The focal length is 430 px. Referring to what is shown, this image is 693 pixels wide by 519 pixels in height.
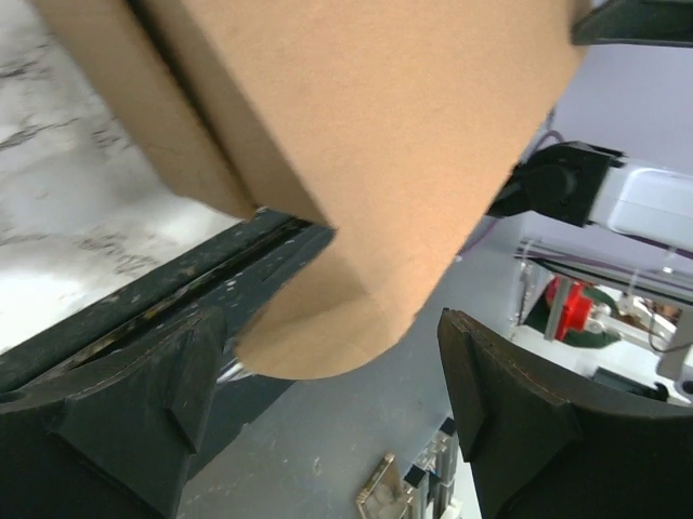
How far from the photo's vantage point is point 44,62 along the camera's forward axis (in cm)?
15.8

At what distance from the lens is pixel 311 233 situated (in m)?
0.309

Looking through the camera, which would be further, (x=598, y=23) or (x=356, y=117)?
(x=598, y=23)

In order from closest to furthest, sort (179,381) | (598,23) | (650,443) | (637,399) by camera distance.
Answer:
(650,443)
(637,399)
(179,381)
(598,23)

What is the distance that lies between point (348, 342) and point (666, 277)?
68.7 centimetres

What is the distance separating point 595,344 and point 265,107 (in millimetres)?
2296

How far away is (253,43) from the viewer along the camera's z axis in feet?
0.366

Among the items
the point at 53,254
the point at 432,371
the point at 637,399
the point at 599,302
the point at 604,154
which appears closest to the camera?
the point at 637,399

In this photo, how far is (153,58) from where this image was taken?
128 millimetres

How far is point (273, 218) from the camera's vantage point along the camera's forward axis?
28.1 centimetres

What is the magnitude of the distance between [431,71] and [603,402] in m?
0.142

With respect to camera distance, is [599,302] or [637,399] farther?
[599,302]

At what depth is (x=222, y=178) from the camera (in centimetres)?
15.6

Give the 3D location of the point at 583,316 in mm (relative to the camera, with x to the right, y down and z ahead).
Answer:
(738, 163, 1335)

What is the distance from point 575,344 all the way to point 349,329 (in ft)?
7.338

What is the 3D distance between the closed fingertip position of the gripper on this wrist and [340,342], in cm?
1.6

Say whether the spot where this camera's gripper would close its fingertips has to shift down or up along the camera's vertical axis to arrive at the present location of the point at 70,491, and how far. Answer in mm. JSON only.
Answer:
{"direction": "down", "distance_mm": 19}

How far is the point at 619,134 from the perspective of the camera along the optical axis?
1.992 feet

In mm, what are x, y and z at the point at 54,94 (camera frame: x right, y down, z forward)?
(-115, -66, 163)

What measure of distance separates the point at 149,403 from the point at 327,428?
1.164 ft

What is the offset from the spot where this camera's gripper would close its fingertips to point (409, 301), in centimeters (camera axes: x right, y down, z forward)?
(3.2, -0.3, 3.1)

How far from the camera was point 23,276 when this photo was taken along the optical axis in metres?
0.175

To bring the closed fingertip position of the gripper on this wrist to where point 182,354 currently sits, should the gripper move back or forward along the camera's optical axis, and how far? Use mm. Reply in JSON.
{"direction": "back", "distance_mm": 36}

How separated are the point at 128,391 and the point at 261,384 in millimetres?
240

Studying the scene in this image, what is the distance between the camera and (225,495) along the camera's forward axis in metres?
0.326

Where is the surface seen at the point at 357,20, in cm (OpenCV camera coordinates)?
(0.2, -7.9, 13.6)

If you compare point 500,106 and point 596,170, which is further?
point 596,170
